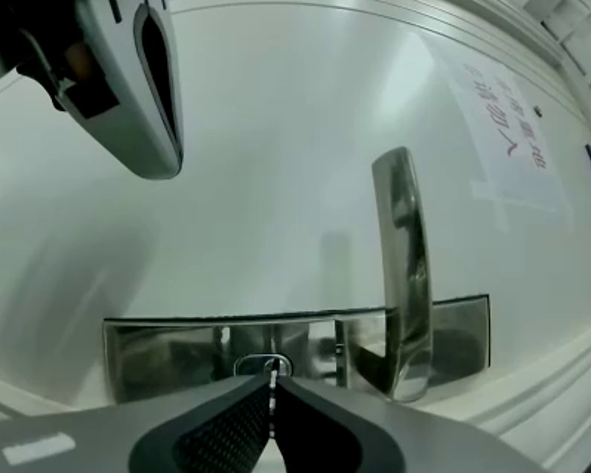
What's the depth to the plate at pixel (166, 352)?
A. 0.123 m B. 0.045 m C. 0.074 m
A
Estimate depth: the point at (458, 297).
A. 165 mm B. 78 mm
A
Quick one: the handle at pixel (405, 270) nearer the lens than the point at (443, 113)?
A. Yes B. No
A
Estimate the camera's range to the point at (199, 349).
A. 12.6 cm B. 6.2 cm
A
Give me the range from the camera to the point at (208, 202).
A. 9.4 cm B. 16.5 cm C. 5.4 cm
B
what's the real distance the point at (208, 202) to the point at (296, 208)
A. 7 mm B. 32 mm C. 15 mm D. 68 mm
D
